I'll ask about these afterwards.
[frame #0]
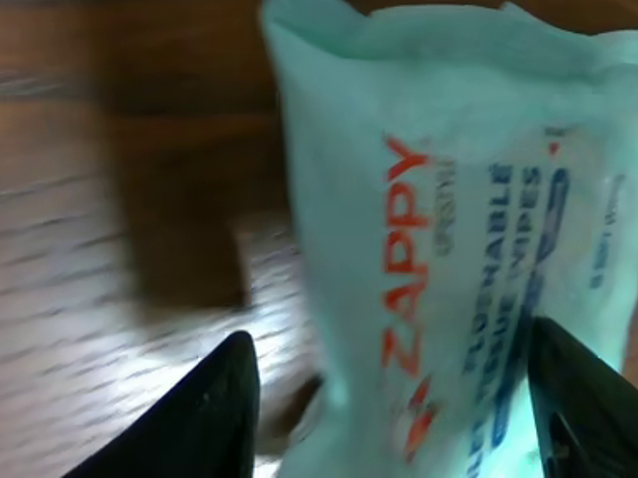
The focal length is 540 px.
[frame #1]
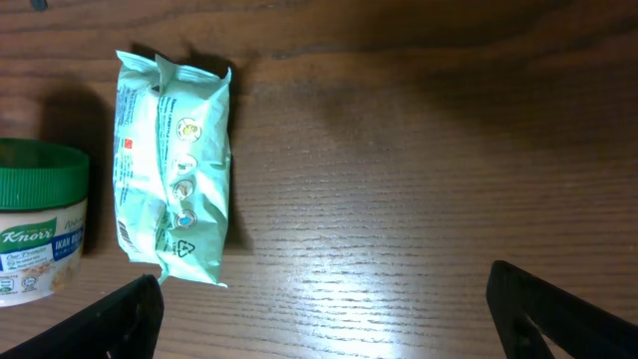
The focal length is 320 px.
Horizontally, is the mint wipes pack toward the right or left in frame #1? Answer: left
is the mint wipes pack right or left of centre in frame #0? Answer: right
